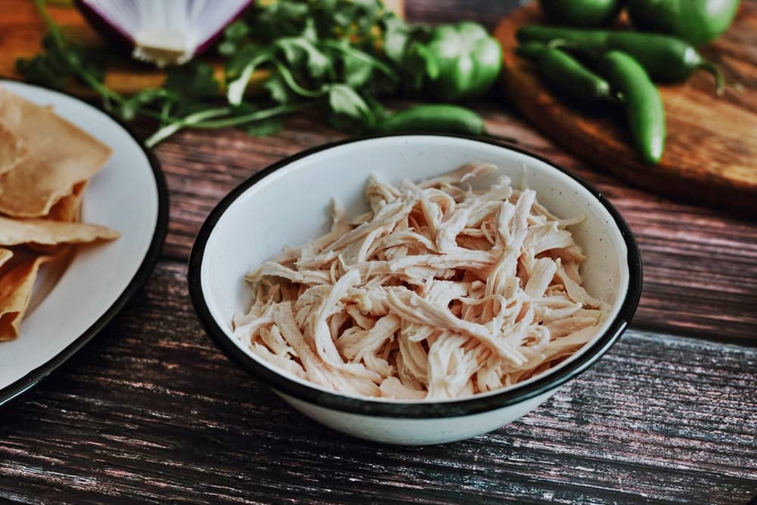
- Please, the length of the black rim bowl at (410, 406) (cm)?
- 13.9 cm
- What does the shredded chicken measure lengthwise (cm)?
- 12.5 cm
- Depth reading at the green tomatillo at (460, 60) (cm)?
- 60.2 cm
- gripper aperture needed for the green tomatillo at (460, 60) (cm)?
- 4.1 cm
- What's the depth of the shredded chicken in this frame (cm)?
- 42.9 cm
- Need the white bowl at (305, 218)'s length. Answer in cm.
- 16.7 cm
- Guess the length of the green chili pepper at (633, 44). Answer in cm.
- 10.3 cm
